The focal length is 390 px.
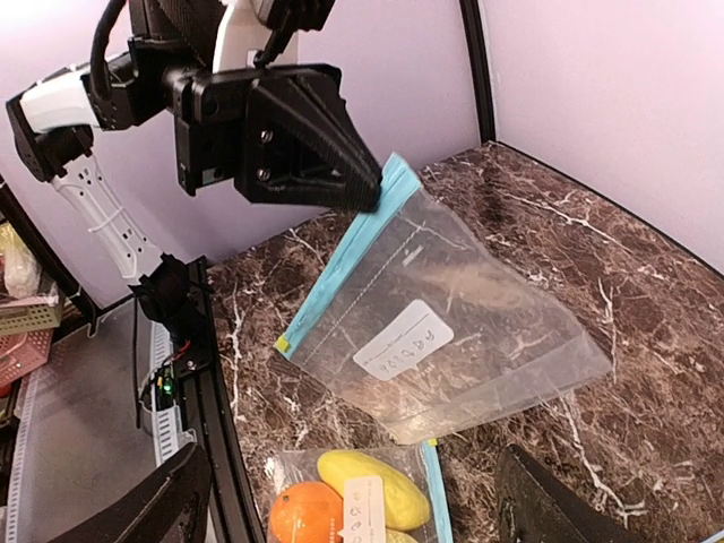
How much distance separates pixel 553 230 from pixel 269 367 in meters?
0.488

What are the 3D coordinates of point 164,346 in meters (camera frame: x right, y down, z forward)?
(-0.320, 0.127, 0.605)

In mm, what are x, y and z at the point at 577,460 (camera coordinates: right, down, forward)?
(232, 193, 318)

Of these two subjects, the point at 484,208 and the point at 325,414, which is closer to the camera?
the point at 325,414

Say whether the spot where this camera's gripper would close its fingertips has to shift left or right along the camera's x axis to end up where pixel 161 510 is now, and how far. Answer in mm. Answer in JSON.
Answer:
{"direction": "left", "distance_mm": 41}

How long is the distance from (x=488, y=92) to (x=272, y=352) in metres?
0.738

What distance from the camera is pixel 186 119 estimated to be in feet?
0.542

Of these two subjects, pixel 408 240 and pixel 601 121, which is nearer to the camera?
pixel 408 240

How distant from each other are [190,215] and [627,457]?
809 mm

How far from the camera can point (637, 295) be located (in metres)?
0.432

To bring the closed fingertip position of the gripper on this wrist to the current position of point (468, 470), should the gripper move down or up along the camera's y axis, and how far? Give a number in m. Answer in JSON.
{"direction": "down", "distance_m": 0.151}

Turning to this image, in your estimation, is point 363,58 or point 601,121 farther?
point 363,58

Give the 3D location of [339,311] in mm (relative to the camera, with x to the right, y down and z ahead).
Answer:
(-6, 22, 219)

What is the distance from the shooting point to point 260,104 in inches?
6.43

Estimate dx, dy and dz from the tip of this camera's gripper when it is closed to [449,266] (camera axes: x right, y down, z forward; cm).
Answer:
(4.0, -5.4, 6.4)

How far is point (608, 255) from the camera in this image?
500 millimetres

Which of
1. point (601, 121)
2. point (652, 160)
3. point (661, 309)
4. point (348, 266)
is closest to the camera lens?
point (348, 266)

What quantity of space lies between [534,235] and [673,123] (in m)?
0.298

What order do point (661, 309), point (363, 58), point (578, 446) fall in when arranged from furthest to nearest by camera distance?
point (363, 58), point (661, 309), point (578, 446)

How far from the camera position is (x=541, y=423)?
36.3 centimetres

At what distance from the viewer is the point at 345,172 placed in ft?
0.533

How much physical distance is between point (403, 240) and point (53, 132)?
466 mm

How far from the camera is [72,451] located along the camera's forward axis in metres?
0.474

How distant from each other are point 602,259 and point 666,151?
0.212 metres

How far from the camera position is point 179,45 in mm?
199

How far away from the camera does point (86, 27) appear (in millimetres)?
461

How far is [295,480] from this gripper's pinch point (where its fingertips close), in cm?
34.7
